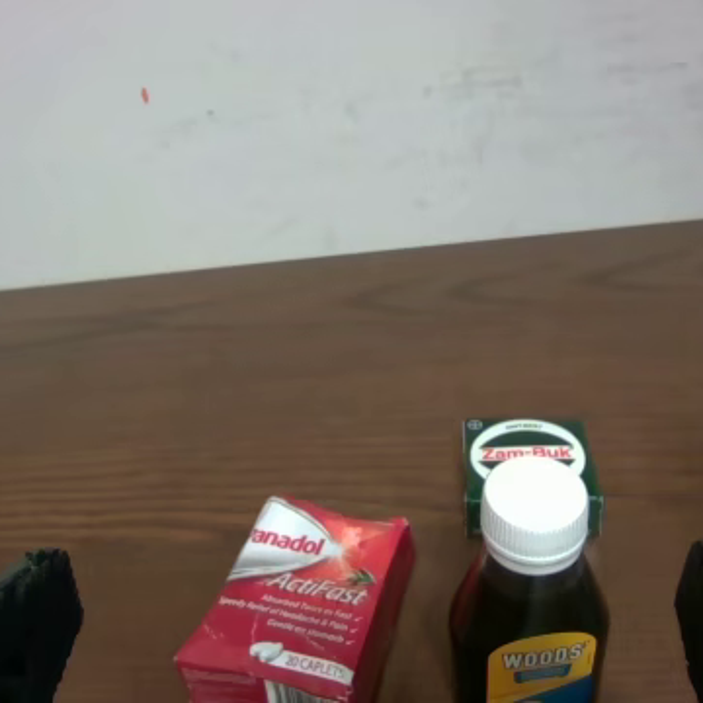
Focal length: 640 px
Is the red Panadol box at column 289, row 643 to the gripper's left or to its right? Left
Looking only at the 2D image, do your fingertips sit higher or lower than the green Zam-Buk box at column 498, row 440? Lower
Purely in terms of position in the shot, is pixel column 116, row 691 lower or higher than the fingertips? Lower
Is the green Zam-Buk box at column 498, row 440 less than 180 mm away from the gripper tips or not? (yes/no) No
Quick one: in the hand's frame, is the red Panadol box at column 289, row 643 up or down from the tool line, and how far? 128 mm down
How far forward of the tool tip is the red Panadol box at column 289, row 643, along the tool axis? Roughly 92 mm
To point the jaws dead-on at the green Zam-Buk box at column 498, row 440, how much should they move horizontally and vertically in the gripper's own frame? 71 mm right, 112 mm down
